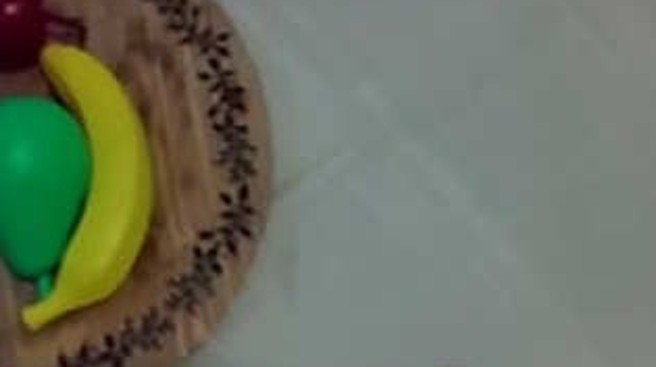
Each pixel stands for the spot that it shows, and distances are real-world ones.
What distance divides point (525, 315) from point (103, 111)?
10.05 inches

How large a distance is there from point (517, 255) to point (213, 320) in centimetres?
18.5

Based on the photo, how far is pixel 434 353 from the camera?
420 mm

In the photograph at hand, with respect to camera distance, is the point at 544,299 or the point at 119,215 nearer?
the point at 119,215

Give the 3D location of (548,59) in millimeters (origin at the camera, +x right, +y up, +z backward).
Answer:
(149, 86, -535)

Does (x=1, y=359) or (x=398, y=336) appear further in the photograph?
(x=398, y=336)

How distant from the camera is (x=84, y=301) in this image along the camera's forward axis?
0.36m

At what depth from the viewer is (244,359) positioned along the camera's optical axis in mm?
390

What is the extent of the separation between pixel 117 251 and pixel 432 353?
17.3 cm

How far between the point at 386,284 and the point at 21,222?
0.19 meters

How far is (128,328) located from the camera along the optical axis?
369 millimetres

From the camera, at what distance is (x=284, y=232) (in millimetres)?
424

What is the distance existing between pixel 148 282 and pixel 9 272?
2.73 inches

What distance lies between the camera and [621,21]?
56.3 centimetres

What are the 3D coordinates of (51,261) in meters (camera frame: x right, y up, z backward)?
(-0.128, -0.034, -0.356)

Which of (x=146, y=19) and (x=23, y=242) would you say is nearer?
(x=23, y=242)

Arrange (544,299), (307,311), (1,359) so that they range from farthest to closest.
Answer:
1. (544,299)
2. (307,311)
3. (1,359)

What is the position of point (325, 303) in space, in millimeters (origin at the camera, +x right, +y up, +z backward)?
(-1, -61, -415)

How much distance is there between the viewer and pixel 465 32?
523 millimetres

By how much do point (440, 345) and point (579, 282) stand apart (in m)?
0.10

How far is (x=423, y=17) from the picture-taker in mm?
516

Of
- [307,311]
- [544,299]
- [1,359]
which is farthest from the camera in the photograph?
[544,299]

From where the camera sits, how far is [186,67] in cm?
43.9
